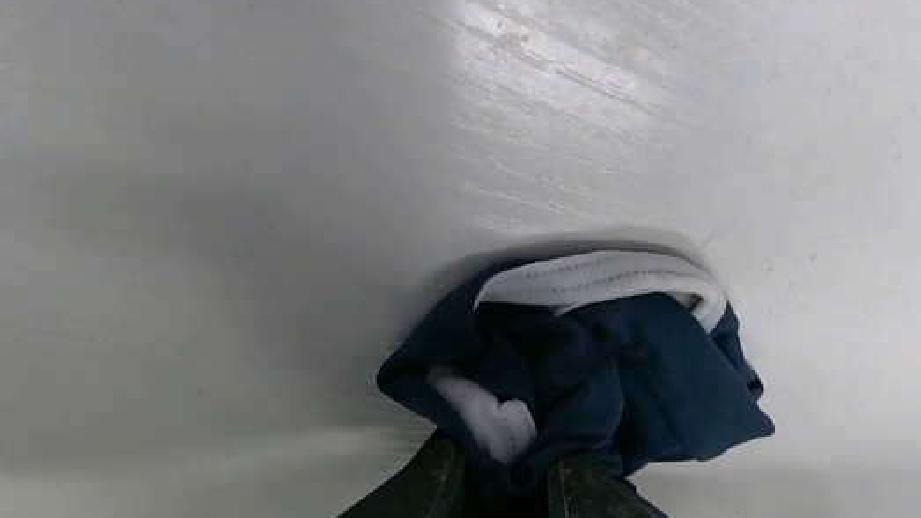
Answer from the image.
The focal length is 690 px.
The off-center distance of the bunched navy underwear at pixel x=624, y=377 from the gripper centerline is 2.4 centimeters right.
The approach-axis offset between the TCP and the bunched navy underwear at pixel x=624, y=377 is 0.7 centimeters.
